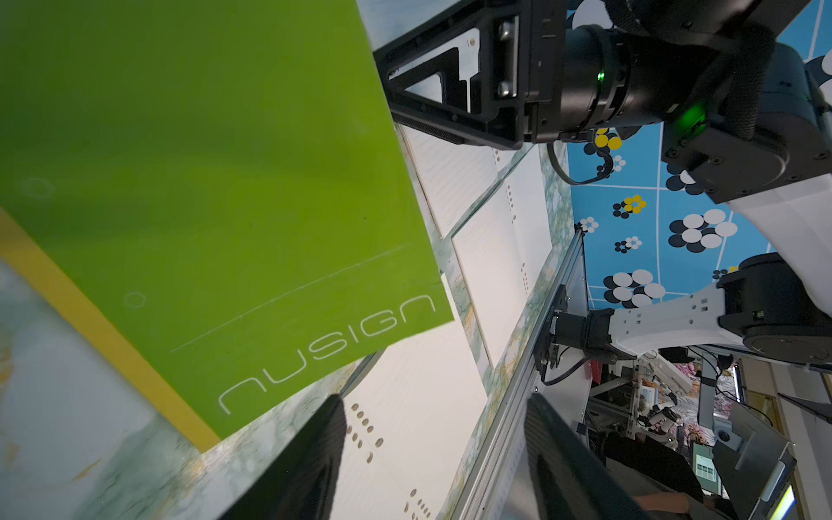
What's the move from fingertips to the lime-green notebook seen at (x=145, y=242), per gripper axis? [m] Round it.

I'd say 0.12 m left, 0.03 m up and 0.05 m forward.

